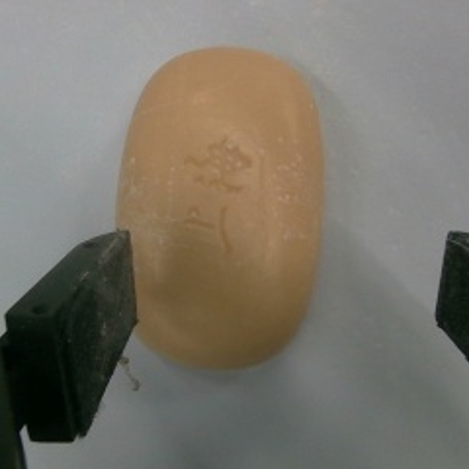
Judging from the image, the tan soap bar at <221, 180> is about 0.086 m long.
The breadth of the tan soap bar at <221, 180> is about 0.054 m.
